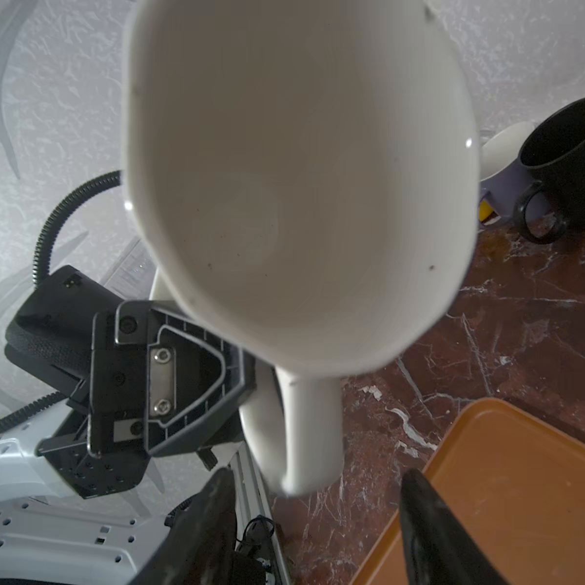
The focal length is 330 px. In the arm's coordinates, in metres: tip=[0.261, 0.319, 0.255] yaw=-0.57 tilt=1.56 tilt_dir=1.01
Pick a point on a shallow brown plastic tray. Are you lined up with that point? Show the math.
Shallow brown plastic tray: at (563, 516)
Going straight down, the gripper lands at: (308, 483)
Error right in the picture ≈ 0.007 m
Error up in the picture ≈ 0.079 m, ignoring height (the point only appears below the landing spot because of the viewpoint)
Picture right, in the arm's axes = (cos(yaw), sin(yaw)) = (cos(-0.57), sin(-0.57)) = (0.842, -0.540)
Picture up, in the arm's axes = (-sin(yaw), cos(yaw)) = (0.540, 0.842)
Move = error right · picture right + error up · picture up = 0.007 · (0.842, -0.540) + 0.079 · (0.540, 0.842) = (0.049, 0.063) m
New position = tip + move = (0.261, 0.319) + (0.049, 0.063) = (0.310, 0.382) m
Distance to move = √(0.049² + 0.063²) = 0.080 m
Lined up (within 0.02 m)? 0.080 ≥ 0.02, so no
